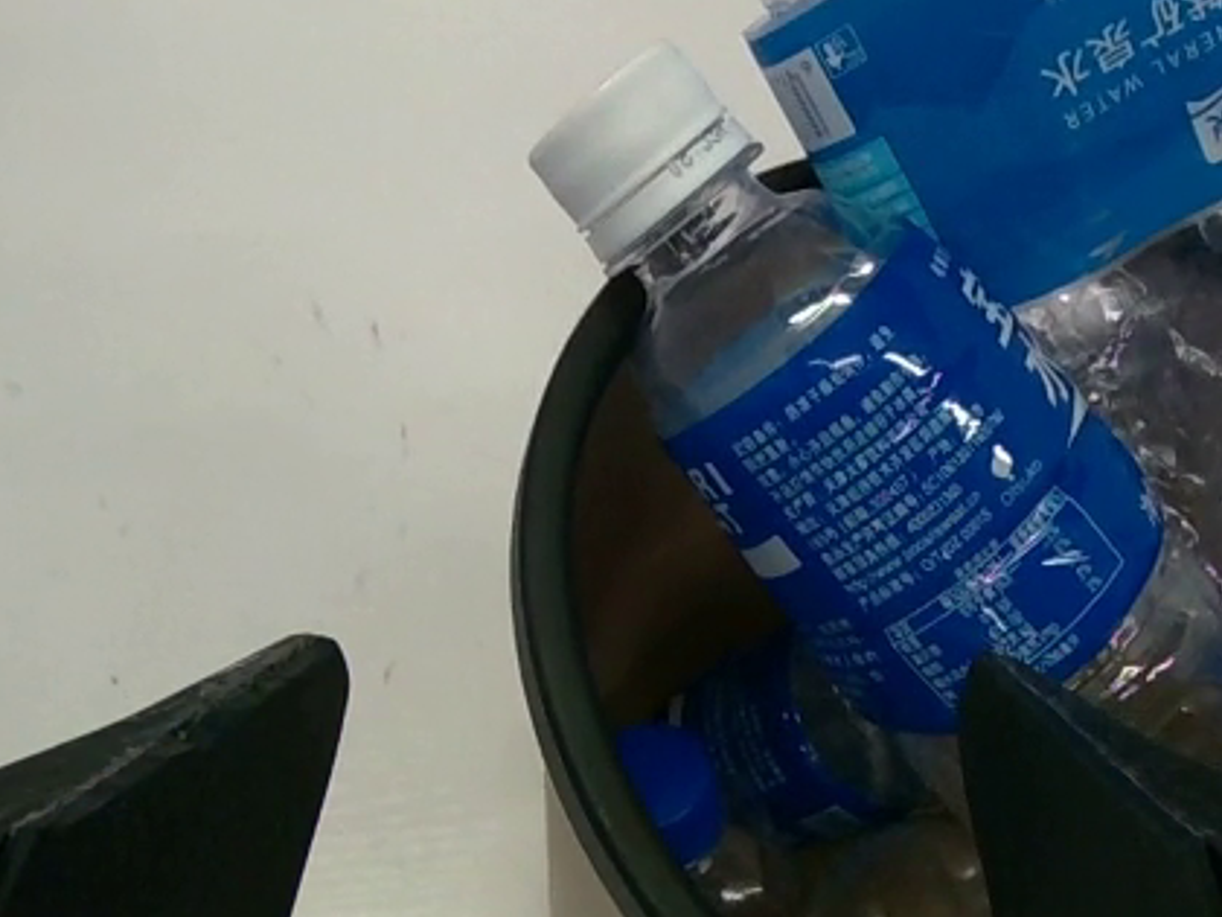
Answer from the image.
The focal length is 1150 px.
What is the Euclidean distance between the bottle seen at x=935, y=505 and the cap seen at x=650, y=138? I'd say 71 mm.
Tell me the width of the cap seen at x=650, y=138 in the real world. I'd say 29 mm.
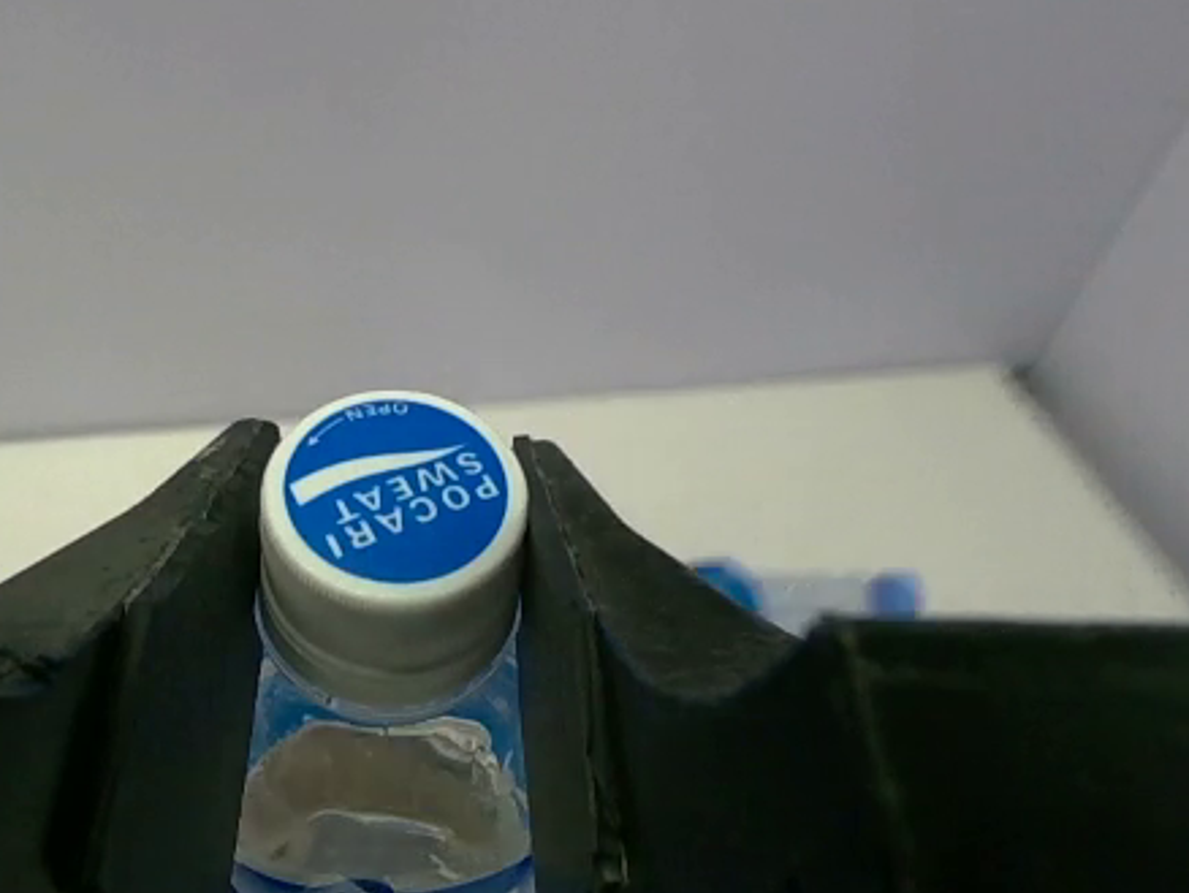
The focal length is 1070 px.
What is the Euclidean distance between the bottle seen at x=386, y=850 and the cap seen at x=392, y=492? I'd say 56 mm.
